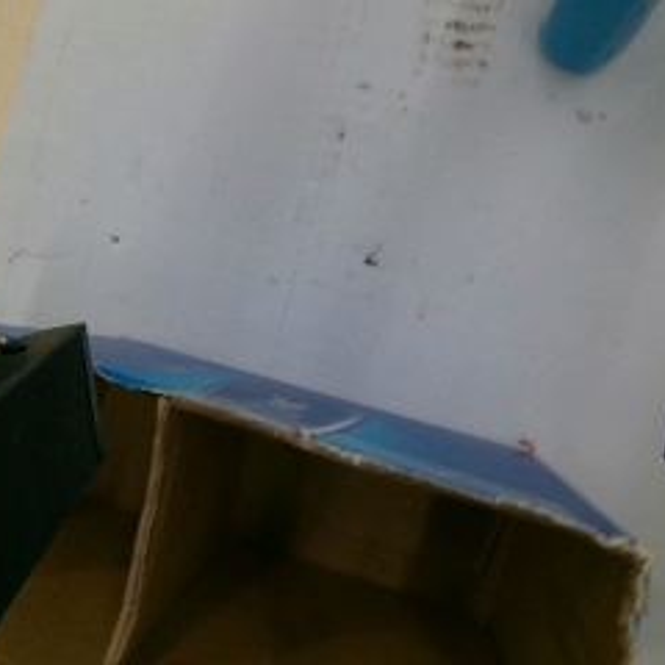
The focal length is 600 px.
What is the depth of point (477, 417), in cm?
33.7
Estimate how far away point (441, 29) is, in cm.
34.7
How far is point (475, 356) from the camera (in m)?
0.338
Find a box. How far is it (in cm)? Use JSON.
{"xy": [297, 530], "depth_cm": 34.3}
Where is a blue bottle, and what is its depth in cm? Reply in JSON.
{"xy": [597, 40], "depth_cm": 30.7}
